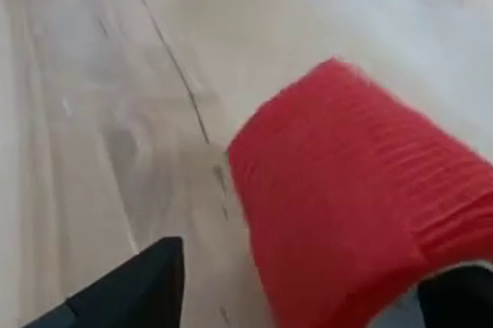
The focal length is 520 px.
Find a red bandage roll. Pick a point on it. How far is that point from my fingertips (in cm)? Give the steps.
Where the fingertips would meet: pixel (307, 262), depth ≈ 10.9 cm
Red bandage roll: pixel (373, 244), depth ≈ 8.8 cm
Forward = object depth - fingertip depth = 8.8 - 10.9 = -2.1 cm
Right of the fingertips ≈ 0.9 cm
Down from the fingertips ≈ -0.7 cm
Straight-line distance = sqrt(forward^2 + right^2 + down^2) = sqrt((-2.1)^2 + 0.9^2 + (-0.7)^2) = 2.4 cm
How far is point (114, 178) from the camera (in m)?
0.161
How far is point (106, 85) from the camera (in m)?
0.194
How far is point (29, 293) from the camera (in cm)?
13.2
